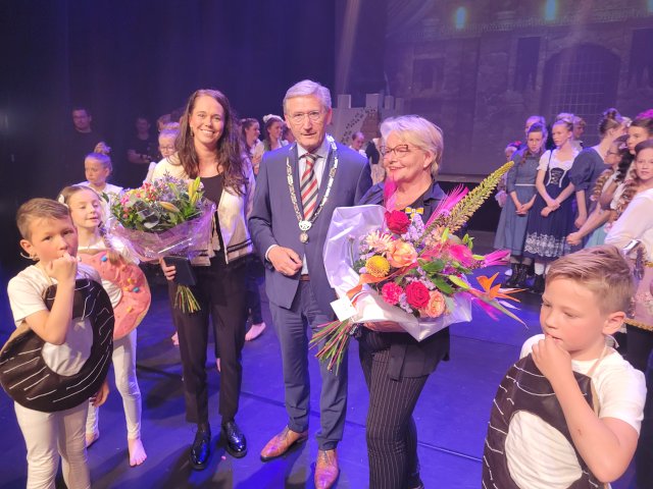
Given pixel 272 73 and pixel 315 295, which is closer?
pixel 315 295

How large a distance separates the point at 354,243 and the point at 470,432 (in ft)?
5.12

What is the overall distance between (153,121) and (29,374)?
18.7 feet

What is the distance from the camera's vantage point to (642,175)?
7.70ft

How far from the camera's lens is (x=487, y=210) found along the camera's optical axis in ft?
26.0

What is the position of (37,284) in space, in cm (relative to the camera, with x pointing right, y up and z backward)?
(-101, -14, -163)

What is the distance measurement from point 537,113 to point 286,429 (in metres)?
7.60

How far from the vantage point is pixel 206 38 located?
7129mm

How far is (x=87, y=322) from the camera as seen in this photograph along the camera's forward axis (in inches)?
68.4

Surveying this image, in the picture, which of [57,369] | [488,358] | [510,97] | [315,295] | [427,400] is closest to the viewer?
[57,369]

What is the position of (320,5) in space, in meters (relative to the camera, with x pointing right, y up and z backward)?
(-0.11, 4.71, -9.21)

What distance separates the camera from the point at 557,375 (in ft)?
3.40

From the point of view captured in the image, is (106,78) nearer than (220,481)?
No

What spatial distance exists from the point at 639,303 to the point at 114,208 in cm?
237

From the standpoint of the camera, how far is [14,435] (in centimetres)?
246

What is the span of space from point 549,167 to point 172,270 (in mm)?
4314

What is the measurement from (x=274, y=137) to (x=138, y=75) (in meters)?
2.38

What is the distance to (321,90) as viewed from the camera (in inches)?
80.6

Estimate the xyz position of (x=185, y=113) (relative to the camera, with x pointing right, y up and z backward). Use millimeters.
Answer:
(-663, 615, -2193)

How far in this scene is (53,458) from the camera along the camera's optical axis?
1.69m

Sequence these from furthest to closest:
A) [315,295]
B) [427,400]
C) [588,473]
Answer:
[427,400]
[315,295]
[588,473]

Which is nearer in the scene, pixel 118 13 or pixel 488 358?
pixel 488 358

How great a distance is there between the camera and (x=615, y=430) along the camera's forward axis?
3.24 feet
